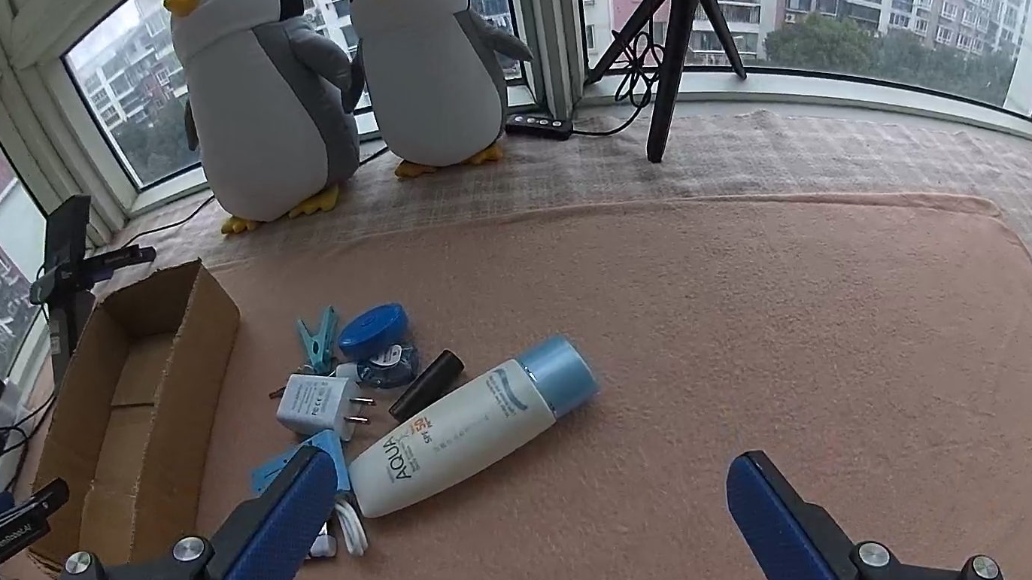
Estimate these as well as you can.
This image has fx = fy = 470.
The camera's distance to the white sunscreen bottle at (483, 420) comes out to 22.7 cm.
The vector from the white sunscreen bottle at (483, 420) to the box at (161, 322) has a length of 33.6 cm.
The camera's distance to the teal clothespin at (320, 346) comes out to 29.0 cm.
The white sunscreen bottle at (483, 420) has a width of 4.3 cm.
The estimated depth of the box at (161, 322) from the camera is 32.9 cm.
From the tripod leg at (684, 0) to the teal clothespin at (320, 346) it is 39.4 cm.
